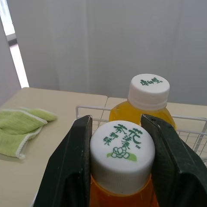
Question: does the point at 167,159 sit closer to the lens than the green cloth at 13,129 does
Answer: Yes

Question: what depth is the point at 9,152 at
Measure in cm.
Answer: 41.5 cm

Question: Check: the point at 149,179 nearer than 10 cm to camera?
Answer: Yes

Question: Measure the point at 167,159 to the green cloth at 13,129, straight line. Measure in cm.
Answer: 47.7 cm

